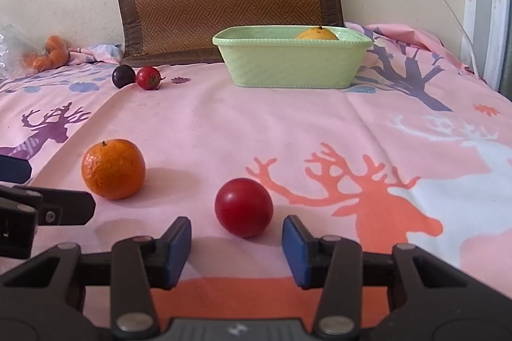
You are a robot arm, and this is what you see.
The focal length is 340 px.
Suppose the green basket at x=259, y=55 doesn't move. Would the pink cloth at x=419, y=154 have to travel farther from the camera or closer to the camera to reach it?
Farther.

Which direction, right or left, would a robot push the pink cloth at x=419, y=154 to get it to the green basket at x=259, y=55?
Left.

Which side of the image would the green basket at x=259, y=55 move toward on its way to the orange at x=111, y=167, the left or the right?
Left.

